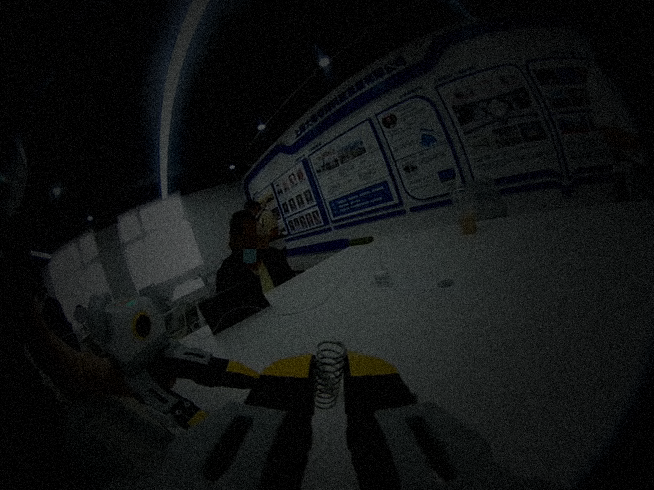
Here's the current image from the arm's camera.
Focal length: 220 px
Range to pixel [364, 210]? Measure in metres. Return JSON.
{"answer_m": 2.71}

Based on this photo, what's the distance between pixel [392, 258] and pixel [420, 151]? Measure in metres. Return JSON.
{"answer_m": 1.69}

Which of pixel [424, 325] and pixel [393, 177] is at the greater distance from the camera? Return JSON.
{"answer": "pixel [393, 177]"}

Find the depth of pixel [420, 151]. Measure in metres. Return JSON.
{"answer_m": 1.88}

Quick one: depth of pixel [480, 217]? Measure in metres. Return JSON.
{"answer_m": 1.34}

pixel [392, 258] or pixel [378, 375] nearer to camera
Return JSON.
{"answer": "pixel [378, 375]"}

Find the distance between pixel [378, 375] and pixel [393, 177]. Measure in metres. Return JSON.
{"answer_m": 2.42}

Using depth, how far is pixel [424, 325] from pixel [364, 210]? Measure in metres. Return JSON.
{"answer_m": 2.48}

